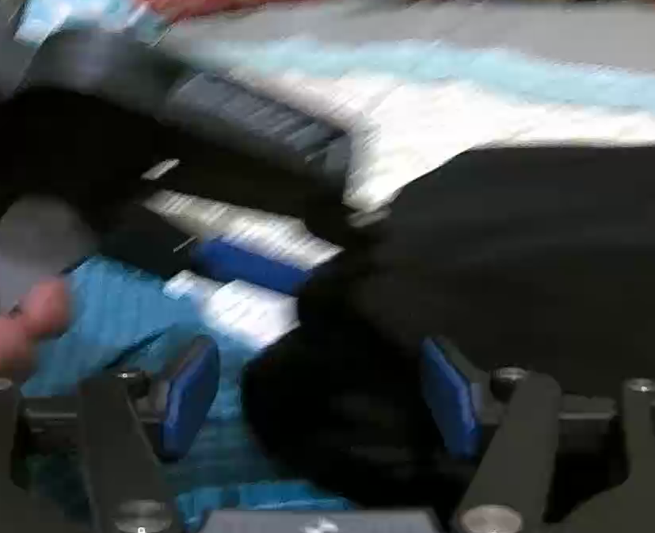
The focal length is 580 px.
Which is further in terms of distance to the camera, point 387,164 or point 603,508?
point 387,164

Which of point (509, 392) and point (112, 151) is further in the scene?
point (112, 151)

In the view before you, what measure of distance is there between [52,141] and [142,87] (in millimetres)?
26

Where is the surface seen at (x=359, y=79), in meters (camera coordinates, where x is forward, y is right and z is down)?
(0.542, 0.031, -0.177)

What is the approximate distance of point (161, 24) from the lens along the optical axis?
869 mm

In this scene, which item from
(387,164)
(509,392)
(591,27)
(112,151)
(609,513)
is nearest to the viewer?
(609,513)

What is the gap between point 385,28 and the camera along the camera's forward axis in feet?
2.162

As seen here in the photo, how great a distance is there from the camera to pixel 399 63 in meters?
0.559

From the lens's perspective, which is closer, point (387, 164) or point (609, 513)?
point (609, 513)

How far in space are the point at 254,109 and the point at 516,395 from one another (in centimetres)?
7.8

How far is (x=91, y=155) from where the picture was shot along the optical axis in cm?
12.3

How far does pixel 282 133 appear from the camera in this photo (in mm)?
124

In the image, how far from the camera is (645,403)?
0.081 meters

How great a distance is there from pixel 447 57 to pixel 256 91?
0.480 m

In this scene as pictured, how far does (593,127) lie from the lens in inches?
16.02

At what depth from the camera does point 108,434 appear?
0.075 metres

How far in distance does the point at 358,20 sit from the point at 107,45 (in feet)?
2.144

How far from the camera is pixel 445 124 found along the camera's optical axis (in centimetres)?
44.2

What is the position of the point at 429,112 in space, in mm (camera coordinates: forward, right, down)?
(463, 83, -124)

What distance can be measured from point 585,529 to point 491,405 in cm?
3.8

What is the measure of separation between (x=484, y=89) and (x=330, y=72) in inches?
6.53

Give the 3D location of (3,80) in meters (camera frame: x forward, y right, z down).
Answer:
(0.103, -0.066, -0.036)

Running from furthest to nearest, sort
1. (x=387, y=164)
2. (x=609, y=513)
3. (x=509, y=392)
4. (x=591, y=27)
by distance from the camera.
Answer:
(x=591, y=27)
(x=387, y=164)
(x=509, y=392)
(x=609, y=513)
